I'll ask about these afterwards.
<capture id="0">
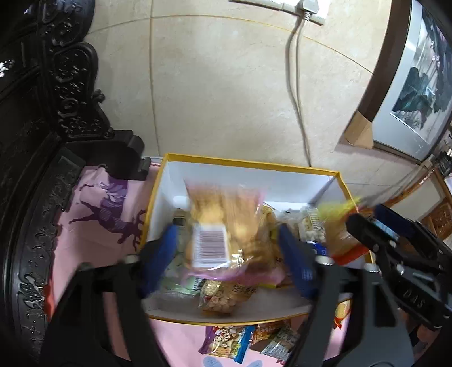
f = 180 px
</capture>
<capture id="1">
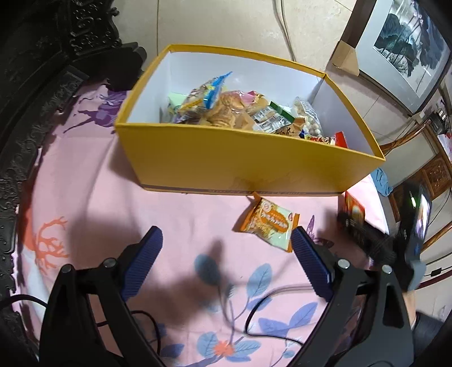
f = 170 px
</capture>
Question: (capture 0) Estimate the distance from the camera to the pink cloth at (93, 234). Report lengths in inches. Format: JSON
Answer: {"value_in": 10.3}

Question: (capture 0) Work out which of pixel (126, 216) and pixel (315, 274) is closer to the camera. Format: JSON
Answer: {"value": "pixel (315, 274)"}

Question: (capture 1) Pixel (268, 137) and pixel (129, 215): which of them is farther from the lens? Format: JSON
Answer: {"value": "pixel (129, 215)"}

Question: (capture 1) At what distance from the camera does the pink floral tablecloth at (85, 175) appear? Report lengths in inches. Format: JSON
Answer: {"value_in": 8.1}

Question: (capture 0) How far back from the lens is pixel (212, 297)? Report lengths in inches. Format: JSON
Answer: {"value_in": 7.7}

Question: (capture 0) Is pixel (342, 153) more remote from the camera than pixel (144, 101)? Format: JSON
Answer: {"value": true}

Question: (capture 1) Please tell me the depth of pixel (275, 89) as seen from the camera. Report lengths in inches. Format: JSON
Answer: {"value_in": 12.5}

